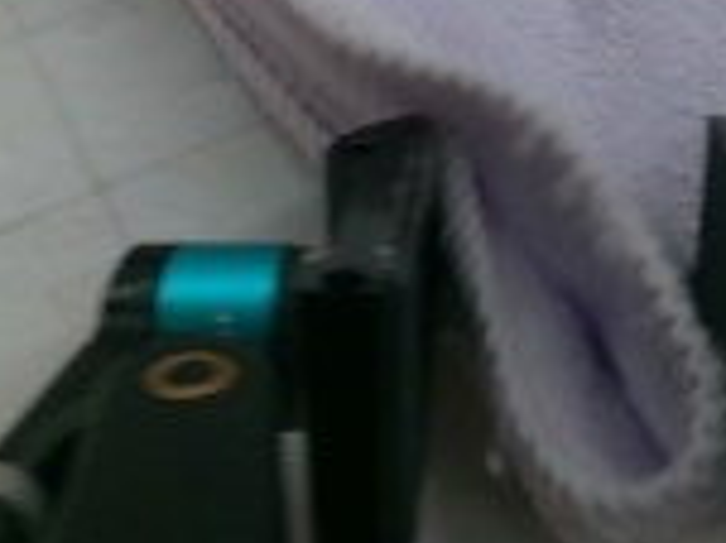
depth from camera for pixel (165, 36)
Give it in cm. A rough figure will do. 13 centimetres.
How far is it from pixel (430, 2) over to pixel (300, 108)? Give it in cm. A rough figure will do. 2 centimetres.
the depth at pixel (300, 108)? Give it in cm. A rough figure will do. 11 centimetres.
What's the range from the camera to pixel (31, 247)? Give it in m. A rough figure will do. 0.11 metres.
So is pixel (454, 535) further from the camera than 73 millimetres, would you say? Yep.
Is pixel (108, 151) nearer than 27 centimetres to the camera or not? Yep.
